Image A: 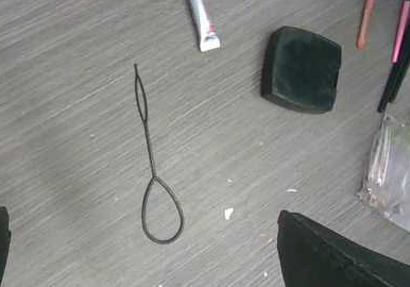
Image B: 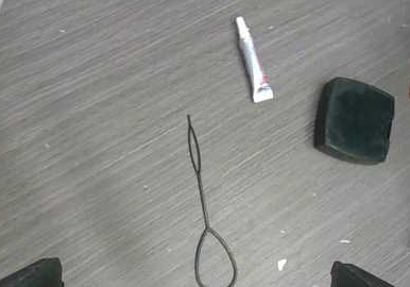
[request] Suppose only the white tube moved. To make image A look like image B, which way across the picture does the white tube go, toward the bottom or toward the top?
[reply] toward the bottom
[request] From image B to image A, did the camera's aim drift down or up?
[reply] down
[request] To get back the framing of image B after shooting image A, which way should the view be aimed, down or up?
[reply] up
